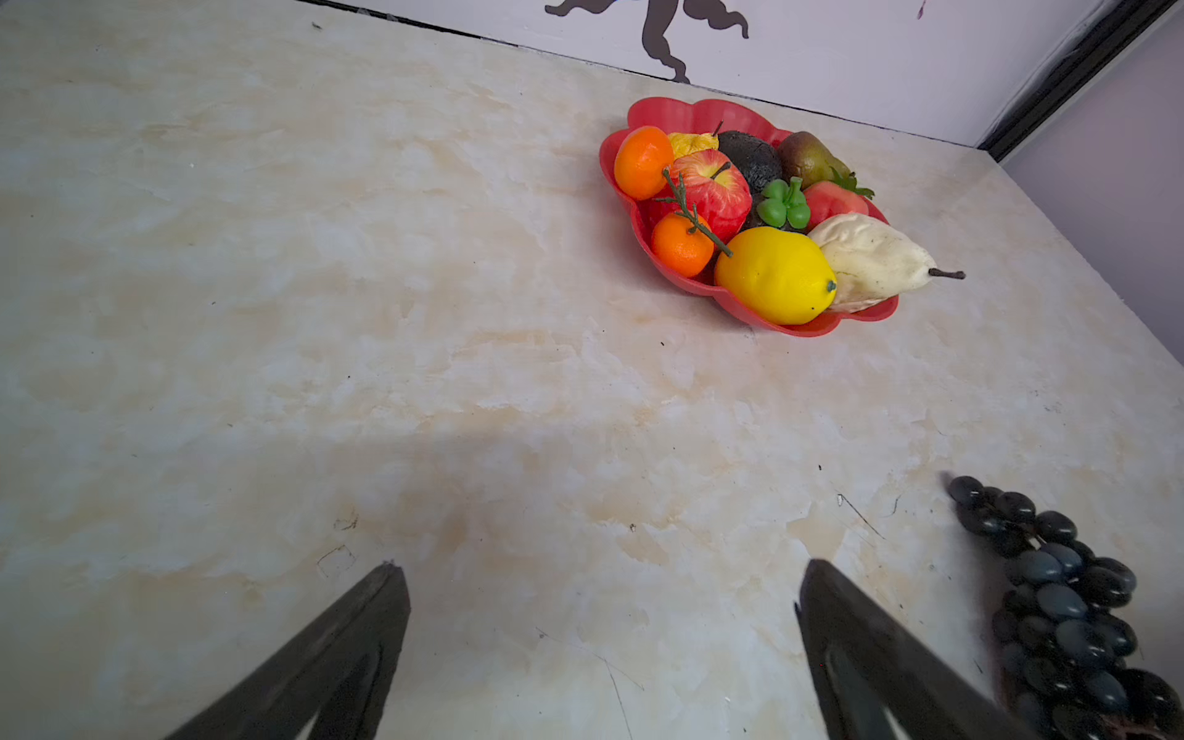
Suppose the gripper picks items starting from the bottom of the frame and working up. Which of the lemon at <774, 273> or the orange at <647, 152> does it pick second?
The orange.
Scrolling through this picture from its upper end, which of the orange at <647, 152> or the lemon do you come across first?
The orange.
